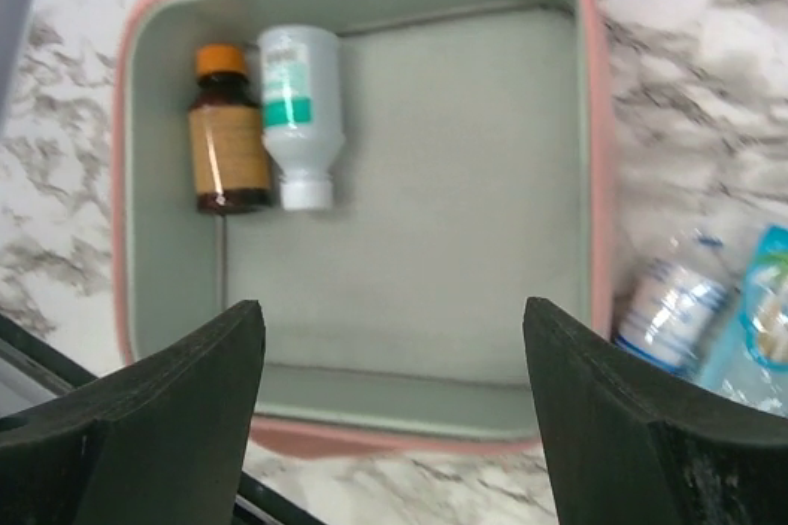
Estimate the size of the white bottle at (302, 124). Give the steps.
True span: about 10.0 cm
Endpoints: (298, 26), (307, 210)
Apparent span = sqrt((307 - 298)^2 + (210 - 26)^2) = 184 px
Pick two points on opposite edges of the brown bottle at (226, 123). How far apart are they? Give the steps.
True span: about 10.0 cm
Endpoints: (219, 45), (235, 212)
Apparent span = sqrt((235 - 219)^2 + (212 - 45)^2) = 168 px
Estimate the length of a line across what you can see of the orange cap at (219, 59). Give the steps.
True span: about 2.8 cm
Endpoints: (196, 61), (244, 58)
Apparent span = sqrt((244 - 196)^2 + (61 - 58)^2) = 48 px
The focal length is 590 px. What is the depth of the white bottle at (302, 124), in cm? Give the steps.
Depth = focal length * true span / apparent span = 590 * 10.0 / 184 = 32.1 cm
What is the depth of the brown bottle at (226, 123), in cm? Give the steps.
Depth = focal length * true span / apparent span = 590 * 10.0 / 168 = 35.1 cm
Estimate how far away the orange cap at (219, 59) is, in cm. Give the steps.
Depth = focal length * true span / apparent span = 590 * 2.8 / 48 = 34.4 cm
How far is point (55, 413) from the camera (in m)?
0.08
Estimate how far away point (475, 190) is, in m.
0.33
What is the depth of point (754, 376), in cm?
26.0
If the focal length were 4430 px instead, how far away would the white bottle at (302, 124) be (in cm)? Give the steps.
Depth = focal length * true span / apparent span = 4430 * 10.0 / 184 = 240.8 cm
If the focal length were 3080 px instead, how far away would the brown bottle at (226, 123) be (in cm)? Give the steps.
Depth = focal length * true span / apparent span = 3080 * 10.0 / 168 = 183.3 cm
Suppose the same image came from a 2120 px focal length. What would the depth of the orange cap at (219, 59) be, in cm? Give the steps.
Depth = focal length * true span / apparent span = 2120 * 2.8 / 48 = 123.7 cm
